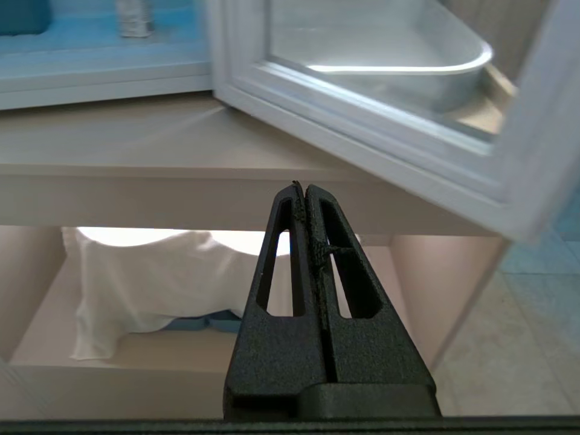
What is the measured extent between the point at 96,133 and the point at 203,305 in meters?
0.392

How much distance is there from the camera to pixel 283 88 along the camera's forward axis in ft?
1.345

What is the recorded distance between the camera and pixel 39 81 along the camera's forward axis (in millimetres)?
451

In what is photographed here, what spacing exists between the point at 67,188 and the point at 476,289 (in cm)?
55.2

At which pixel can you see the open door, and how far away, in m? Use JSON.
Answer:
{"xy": [384, 139], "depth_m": 0.350}

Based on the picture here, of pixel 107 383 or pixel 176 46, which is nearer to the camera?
pixel 176 46

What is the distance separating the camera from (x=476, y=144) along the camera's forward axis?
31.6 cm

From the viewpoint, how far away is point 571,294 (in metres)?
1.371

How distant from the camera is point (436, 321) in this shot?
2.318ft

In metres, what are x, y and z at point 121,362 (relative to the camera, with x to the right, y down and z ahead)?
(-0.329, 0.284, 0.756)

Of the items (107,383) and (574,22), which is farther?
(107,383)

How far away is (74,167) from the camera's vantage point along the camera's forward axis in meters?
0.410

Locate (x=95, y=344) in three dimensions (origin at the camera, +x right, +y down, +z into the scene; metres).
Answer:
(-0.381, 0.247, 0.753)

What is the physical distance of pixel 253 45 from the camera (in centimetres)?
42.2

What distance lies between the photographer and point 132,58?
1.590 feet

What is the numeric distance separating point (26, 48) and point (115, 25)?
12.4cm

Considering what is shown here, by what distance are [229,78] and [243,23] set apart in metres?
0.067

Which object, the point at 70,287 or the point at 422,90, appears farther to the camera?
the point at 70,287
